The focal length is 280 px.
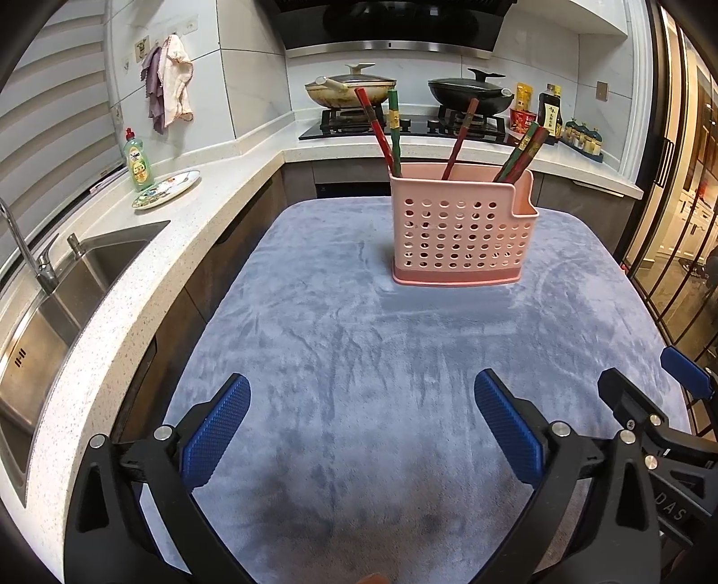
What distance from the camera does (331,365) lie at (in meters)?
0.279

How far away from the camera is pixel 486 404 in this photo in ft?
0.319

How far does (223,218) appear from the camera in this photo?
1.444 feet

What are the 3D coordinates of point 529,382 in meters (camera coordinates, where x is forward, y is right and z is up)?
(0.236, 0.176, -0.095)

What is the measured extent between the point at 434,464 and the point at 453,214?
0.249 meters

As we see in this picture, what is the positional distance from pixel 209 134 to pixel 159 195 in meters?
0.266

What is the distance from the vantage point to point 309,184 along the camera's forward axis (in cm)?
76.9

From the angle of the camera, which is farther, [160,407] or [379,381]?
[160,407]

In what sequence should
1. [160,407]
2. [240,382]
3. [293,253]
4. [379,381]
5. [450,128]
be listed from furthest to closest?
[450,128]
[293,253]
[160,407]
[379,381]
[240,382]

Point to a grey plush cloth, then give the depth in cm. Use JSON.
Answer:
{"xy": [359, 341], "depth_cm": 29.8}

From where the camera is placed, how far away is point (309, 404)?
9.76 inches

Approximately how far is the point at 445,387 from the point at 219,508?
24.9 cm

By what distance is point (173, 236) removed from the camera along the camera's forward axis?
37.3cm

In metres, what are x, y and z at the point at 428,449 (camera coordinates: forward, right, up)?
(0.208, 0.060, -0.138)

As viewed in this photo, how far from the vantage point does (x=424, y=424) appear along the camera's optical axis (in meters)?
0.225

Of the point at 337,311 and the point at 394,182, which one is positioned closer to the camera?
the point at 394,182

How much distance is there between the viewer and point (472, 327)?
0.297 meters

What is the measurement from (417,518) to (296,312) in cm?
26.5

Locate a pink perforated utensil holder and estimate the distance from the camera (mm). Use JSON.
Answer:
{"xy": [461, 233], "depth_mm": 296}

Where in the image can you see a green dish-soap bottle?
(137, 161)
